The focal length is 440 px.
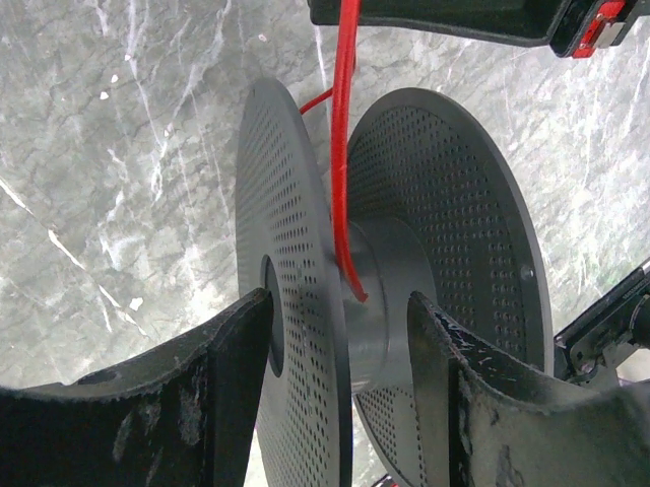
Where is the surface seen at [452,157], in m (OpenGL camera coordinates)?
(0.051, 0.034, -0.173)

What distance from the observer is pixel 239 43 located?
25.8 cm

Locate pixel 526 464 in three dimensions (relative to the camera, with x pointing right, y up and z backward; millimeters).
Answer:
(24, -27, -51)

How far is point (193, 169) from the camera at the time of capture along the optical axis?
0.27 meters

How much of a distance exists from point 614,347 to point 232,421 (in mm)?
452

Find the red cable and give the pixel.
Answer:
[341,152]

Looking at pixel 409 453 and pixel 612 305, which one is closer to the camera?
pixel 409 453

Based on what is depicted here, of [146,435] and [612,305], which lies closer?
[146,435]

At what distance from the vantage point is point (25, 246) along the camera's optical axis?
253 mm

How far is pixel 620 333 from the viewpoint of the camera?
0.42 meters

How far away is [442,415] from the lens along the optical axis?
8.5 centimetres

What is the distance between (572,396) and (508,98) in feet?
1.02

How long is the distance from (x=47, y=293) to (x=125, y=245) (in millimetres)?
51

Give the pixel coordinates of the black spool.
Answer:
(445,203)

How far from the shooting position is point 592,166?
366mm

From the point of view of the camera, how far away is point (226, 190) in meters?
0.28

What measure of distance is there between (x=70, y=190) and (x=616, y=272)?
0.46m

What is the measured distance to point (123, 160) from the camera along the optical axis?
0.840 ft
